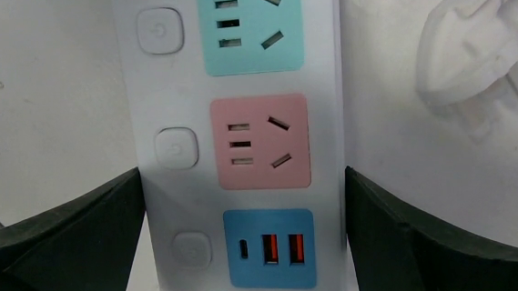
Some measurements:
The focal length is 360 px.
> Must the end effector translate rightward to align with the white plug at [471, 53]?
Yes
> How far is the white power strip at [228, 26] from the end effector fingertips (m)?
About 0.063 m
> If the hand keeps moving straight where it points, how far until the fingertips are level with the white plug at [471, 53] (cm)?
About 1.9 cm
